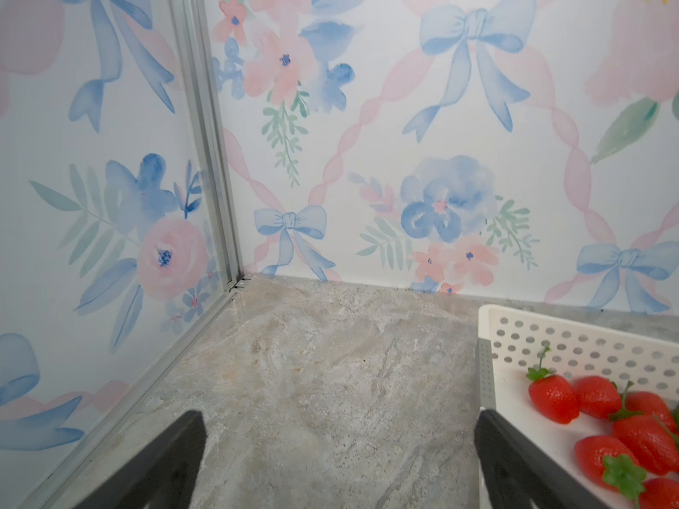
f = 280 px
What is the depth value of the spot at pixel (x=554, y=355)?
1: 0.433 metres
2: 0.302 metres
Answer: 2: 0.302 metres
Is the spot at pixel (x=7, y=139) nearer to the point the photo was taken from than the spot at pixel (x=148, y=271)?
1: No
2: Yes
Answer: 2: Yes
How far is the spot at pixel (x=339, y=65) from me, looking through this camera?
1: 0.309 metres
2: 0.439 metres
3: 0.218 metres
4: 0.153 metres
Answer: 2: 0.439 metres
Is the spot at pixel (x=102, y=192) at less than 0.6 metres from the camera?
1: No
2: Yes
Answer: 2: Yes
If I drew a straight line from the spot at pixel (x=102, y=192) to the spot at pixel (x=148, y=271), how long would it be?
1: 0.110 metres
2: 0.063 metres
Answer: 1: 0.110 metres
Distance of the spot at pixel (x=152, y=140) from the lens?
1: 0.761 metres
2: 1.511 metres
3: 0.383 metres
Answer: 3: 0.383 metres
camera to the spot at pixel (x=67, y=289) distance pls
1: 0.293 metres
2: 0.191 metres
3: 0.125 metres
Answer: 1: 0.293 metres
